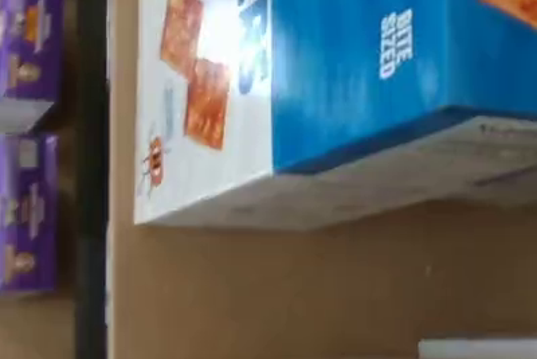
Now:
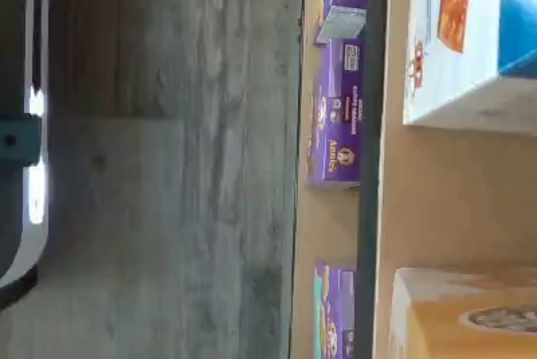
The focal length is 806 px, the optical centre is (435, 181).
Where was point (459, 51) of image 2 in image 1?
[217, 149]
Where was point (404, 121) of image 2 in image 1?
[137, 221]
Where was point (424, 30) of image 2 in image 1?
[164, 126]
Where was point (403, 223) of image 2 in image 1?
[138, 330]
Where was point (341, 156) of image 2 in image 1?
[20, 262]
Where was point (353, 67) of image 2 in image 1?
[32, 164]
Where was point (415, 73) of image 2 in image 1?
[151, 170]
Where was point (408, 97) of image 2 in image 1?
[143, 195]
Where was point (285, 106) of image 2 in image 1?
out of view
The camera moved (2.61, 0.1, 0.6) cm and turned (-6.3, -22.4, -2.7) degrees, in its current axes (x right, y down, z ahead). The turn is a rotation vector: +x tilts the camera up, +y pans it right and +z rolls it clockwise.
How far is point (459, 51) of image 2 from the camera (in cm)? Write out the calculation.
Match in image 1: (217, 149)
Lens distortion: small
Corrected for the turn = (217, 149) rotated by (6.3, 22.4, 2.7) degrees = (541, 58)
Shift in x = 541 - 459 = 82 px
Pixels from centre = 541 - 435 = 106 px
Depth = (focal length * move right - pixels from centre * move ahead) / shift = (806 * 2.61 - 106 * 0.6) / 82 = (2103.66 - 63.6) / 82 = 2040.06 / 82 = 24.9 cm
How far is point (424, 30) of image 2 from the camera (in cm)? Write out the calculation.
Match in image 1: (164, 126)
Lens distortion: small
Corrected for the turn = (164, 126) rotated by (6.3, 22.4, 2.7) degrees = (492, 35)
Shift in x = 492 - 424 = 68 px
Pixels from centre = 492 - 435 = 57 px
Depth = (focal length * move right - pixels from centre * move ahead) / shift = (806 * 2.61 - 57 * 0.6) / 68 = (2103.66 - 34.2) / 68 = 2069.46 / 68 = 30.4 cm
